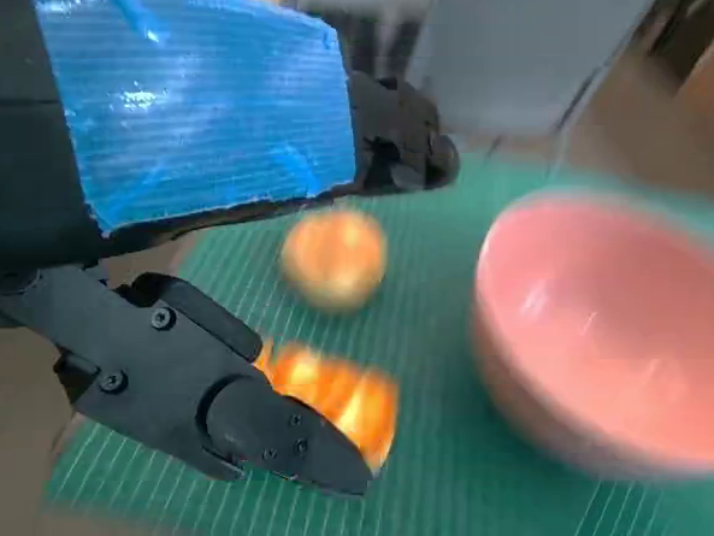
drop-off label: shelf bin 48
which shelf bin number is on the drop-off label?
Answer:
the label says shelf bin 48.
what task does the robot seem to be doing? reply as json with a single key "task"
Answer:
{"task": "picking up an orange item from the green mat"}
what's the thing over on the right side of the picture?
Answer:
a pink bowl
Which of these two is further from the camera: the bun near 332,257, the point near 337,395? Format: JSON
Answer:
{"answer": "bun"}
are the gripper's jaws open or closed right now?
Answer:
open
